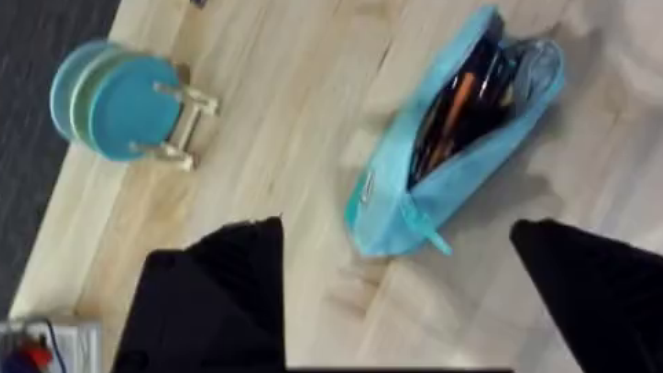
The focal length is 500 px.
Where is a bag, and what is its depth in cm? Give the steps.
Pixel: (396, 214)
Edges: (374, 255), (520, 40)
Apparent size = sqrt((520 - 374)**2 + (255 - 40)**2) = 260 px
True size ~ 21.9 cm
Distance from the camera = focal length * true size / apparent size = 500 * 21.9 / 260 = 42.1 cm
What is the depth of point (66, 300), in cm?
62.0
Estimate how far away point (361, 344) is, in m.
0.508
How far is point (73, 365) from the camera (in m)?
0.584
